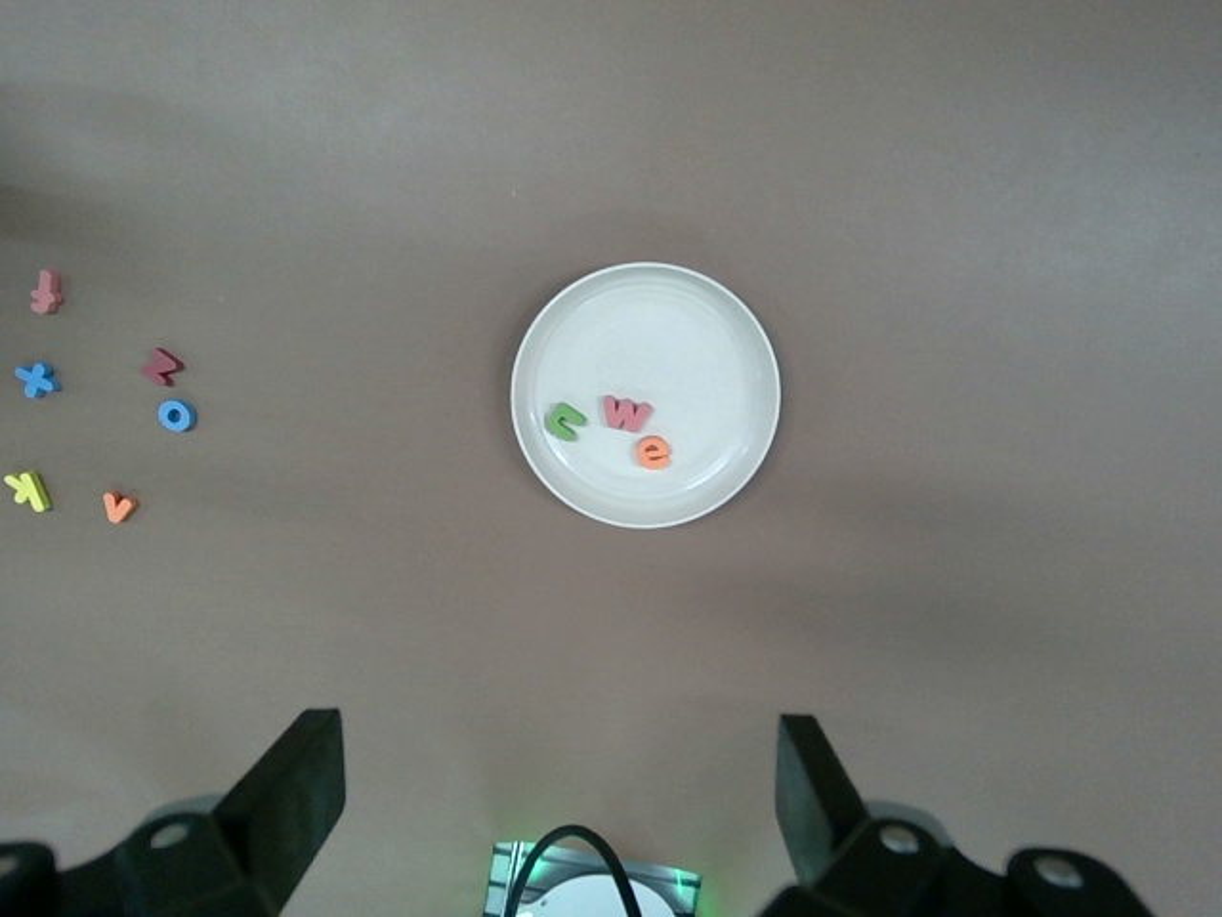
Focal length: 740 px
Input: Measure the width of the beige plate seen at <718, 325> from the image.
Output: It measures about 19.8 cm.
